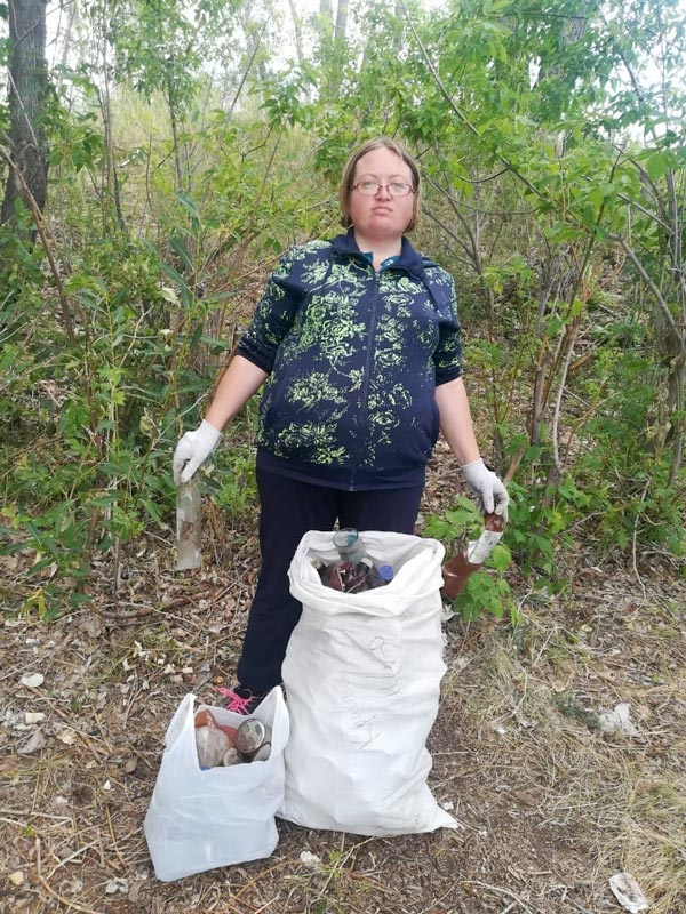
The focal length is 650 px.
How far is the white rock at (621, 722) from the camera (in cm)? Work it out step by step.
Endpoints: (598, 725), (635, 725)
True size ≈ 12.2 cm
Apparent size = 635 - 598 = 37 px
Depth = focal length × true size / apparent size = 650 × 12.2 / 37 = 214.3 cm
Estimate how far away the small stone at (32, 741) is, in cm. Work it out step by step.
Endpoints: (41, 730), (20, 755)
True size ≈ 9.5 cm
Apparent size = √((41 - 20)² + (755 - 730)²) = 33 px
Depth = focal length × true size / apparent size = 650 × 9.5 / 33 = 187.1 cm
